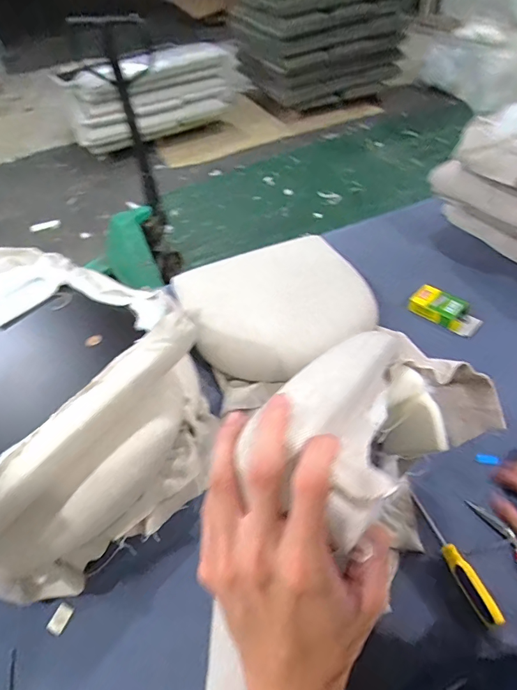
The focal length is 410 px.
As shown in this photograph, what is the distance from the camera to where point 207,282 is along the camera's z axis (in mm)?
1035

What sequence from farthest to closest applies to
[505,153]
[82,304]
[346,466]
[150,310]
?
[505,153]
[82,304]
[150,310]
[346,466]

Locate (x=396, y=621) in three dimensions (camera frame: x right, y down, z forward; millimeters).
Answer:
(204, 408, 610)

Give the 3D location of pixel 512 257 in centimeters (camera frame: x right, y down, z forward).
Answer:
(66.0, -22.6, 107.2)

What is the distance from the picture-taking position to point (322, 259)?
1.079m

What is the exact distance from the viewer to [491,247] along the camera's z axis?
44.89 inches

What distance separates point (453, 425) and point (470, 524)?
22.5 centimetres

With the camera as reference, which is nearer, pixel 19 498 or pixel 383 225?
pixel 19 498

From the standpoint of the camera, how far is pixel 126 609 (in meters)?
0.688

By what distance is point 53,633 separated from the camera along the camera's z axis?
2.096 ft

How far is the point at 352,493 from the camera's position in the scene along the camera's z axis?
227mm

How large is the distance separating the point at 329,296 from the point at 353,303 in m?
0.059

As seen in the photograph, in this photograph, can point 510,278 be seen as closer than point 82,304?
No

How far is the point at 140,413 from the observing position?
2.071ft

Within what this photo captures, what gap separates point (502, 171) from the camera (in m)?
0.920

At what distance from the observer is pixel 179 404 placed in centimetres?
71.0

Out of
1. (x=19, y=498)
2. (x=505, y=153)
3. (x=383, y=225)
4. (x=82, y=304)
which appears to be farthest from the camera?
(x=383, y=225)

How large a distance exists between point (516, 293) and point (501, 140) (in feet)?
1.187

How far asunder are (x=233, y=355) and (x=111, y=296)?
29.7 cm

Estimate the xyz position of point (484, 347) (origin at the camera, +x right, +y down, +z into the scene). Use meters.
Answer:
(0.521, 0.007, 0.954)

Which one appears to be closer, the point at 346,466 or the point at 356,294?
the point at 346,466

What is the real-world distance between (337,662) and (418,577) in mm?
499

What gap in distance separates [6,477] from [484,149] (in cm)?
111.1
